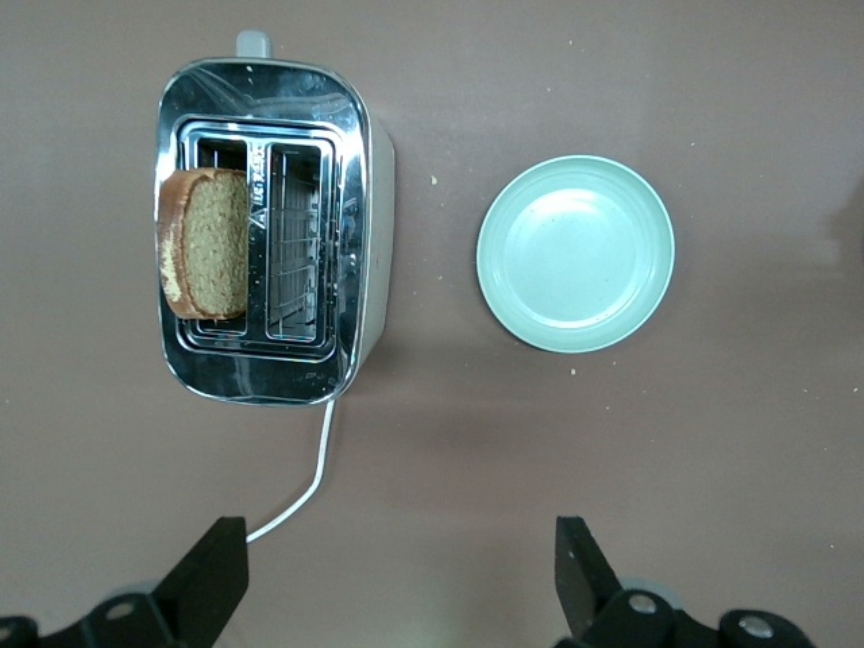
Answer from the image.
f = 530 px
closest to cam between the toaster located at (270,230) and the mint plate located at (577,253)?
=> toaster
Check whether the width of the mint plate located at (577,253) is under 300 millimeters.
=> yes
